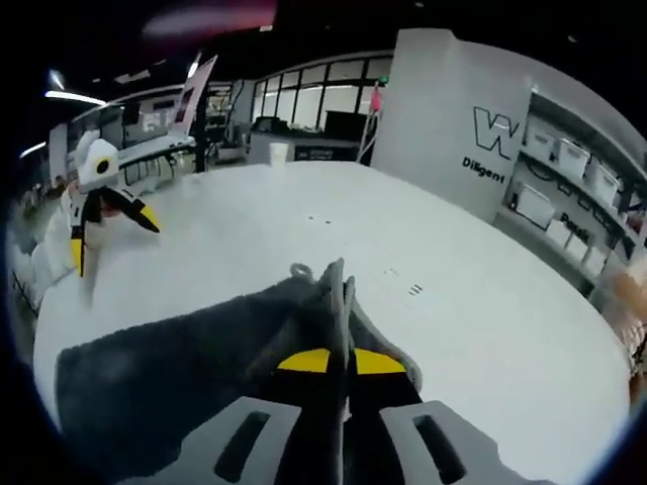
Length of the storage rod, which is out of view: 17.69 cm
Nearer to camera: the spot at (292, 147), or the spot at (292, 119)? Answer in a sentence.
The spot at (292, 147) is in front.
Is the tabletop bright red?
No, it's white.
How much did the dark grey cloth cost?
Can't tell from the photo.
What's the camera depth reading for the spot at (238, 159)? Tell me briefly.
Depth: 3730 millimetres.
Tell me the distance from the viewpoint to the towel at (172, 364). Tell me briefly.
Close to 118 millimetres.
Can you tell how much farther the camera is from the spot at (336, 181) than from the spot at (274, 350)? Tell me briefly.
Looks like 486 millimetres.
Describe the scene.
A gripper with black and yellow fingertips is pinching a dark grey cloth over a white table. Another similar gripper is at the left, and a white cup stands near the table's far edge. Behind are a wall with lettering, shelves holding white boxes, and an indoor workspace.
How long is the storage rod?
The storage rod is 17.69 cm long.
